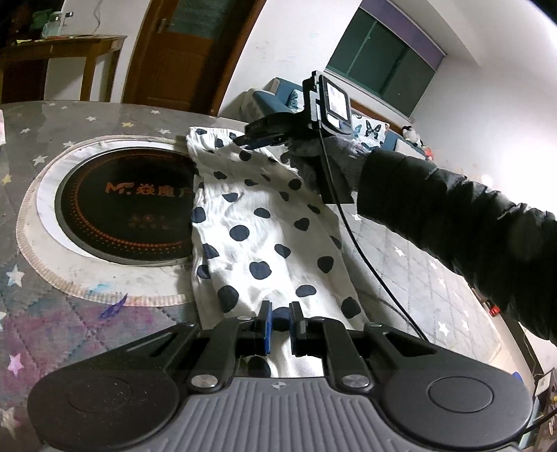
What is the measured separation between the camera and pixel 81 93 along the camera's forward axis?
0.909 m

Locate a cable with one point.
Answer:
(362, 255)

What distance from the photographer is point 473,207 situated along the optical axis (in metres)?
0.246

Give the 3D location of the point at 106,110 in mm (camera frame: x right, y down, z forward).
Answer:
(-358, -281, 393)

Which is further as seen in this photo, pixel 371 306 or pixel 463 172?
pixel 463 172

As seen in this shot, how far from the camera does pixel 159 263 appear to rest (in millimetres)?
215

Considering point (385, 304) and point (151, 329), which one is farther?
point (385, 304)

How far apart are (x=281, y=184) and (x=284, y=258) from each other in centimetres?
15.7

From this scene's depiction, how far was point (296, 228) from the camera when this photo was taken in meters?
0.314

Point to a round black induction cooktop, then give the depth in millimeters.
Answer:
[125, 208], 244 millimeters

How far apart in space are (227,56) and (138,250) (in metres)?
2.331

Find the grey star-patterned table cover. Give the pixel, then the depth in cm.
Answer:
(417, 278), 38.6 cm

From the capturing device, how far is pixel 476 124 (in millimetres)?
2313

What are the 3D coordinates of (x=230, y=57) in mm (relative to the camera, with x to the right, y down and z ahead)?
(-402, -1537, 1685)

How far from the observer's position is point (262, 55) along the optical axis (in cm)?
174.1

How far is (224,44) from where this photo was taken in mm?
1722

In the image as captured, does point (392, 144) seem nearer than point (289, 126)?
No

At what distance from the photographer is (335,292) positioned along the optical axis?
0.857 ft

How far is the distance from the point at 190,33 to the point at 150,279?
2.369 meters

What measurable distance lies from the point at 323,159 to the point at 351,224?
13.5 centimetres
